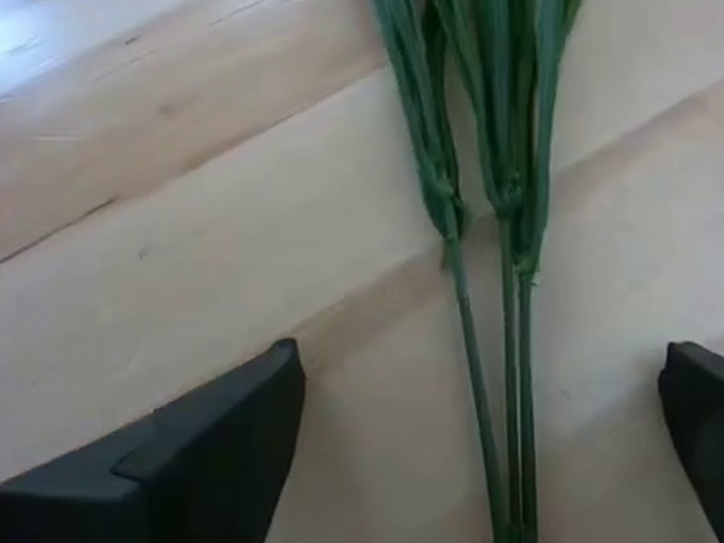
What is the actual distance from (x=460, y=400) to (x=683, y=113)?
0.08 meters

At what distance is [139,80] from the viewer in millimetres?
134

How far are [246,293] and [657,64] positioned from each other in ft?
0.34

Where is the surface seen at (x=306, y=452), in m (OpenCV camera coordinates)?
(-0.010, 0.034, 0.108)

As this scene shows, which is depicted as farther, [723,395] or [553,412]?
[553,412]

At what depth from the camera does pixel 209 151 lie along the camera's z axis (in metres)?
0.13

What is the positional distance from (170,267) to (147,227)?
11 millimetres

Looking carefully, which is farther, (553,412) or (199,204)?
(199,204)

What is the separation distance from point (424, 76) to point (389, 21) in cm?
1.8

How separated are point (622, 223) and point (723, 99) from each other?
3.8 cm

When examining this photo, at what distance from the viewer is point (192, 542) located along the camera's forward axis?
0.228 feet

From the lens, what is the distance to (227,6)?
0.14 m

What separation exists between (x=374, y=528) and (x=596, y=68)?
0.11m

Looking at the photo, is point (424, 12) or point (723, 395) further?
point (424, 12)

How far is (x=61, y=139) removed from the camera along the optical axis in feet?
0.44

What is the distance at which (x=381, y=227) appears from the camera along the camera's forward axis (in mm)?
117

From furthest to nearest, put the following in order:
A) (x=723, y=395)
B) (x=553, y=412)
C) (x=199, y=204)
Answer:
(x=199, y=204)
(x=553, y=412)
(x=723, y=395)

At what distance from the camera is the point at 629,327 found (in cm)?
10.4

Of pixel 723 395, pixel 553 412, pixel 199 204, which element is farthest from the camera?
pixel 199 204

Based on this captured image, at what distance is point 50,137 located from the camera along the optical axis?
0.439 ft

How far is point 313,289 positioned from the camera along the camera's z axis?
0.380 ft

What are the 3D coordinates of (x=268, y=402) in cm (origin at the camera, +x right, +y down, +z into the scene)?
(-1.4, 2.0, 8.9)

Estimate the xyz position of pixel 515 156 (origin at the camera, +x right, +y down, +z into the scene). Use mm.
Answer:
(32, -24, 112)
